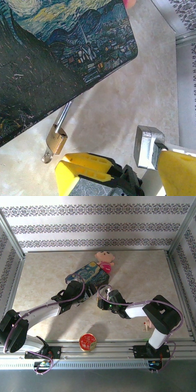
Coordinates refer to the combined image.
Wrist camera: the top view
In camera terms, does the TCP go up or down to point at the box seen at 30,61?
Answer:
up
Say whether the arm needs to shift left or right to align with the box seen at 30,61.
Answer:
left
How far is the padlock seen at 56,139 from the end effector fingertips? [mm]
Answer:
105
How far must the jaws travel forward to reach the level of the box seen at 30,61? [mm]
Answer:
51
